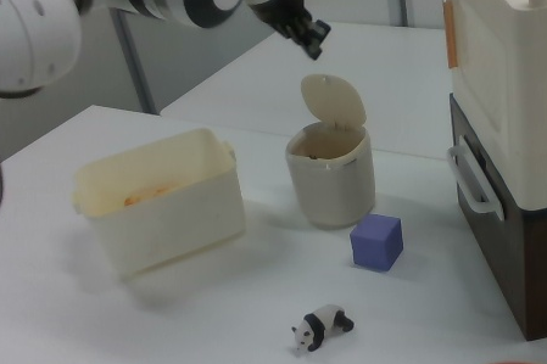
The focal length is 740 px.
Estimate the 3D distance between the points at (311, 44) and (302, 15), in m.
0.062
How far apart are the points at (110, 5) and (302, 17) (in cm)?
25.6
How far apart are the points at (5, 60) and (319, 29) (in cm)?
47.9
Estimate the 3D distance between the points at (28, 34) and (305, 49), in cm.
51.5
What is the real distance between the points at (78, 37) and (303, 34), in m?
0.425
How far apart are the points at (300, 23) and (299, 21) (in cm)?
0.5
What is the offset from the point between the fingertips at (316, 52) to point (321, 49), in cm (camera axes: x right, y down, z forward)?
0.9, -0.2, -1.6
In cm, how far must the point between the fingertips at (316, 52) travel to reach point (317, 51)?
2.1
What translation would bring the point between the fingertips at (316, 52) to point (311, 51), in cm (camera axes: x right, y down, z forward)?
-0.6, 0.2, -2.1
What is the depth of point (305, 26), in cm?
101.7
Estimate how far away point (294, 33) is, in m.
1.046
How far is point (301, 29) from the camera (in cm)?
103.4
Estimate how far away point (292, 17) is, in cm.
99.9
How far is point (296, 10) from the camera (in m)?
0.994
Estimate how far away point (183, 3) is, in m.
0.818
